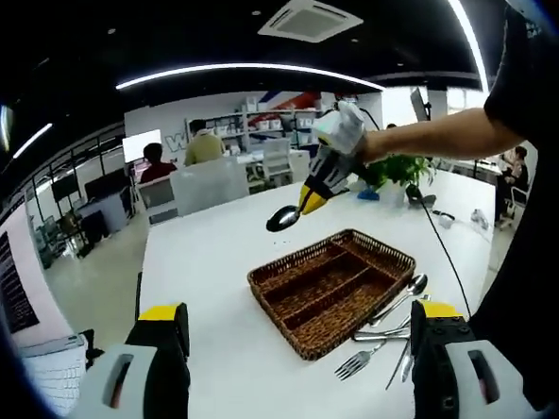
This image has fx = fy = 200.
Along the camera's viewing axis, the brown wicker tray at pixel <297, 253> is 515 millimetres out.
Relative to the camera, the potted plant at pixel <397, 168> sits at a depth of 727 millimetres.
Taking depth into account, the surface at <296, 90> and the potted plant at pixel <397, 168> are 5044 millimetres apart.
